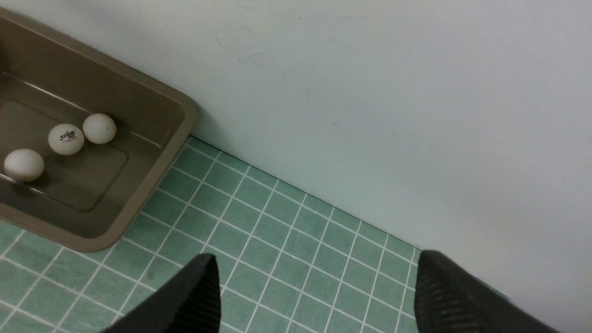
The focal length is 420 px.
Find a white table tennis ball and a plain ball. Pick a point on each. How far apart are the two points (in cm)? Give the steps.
White table tennis ball: pixel (64, 138), depth ≈ 51.8 cm
Plain ball: pixel (23, 162), depth ≈ 49.1 cm
Offset in the image plane ≈ 4.5 cm
Depth offset = 51.8 - 49.1 = 2.7 cm
Distance = sqrt(offset in the image plane^2 + depth offset^2) = sqrt(4.5^2 + 2.7^2) = 5.2 cm
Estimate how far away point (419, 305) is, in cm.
11.5
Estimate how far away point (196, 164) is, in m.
0.60
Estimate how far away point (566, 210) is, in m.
0.48
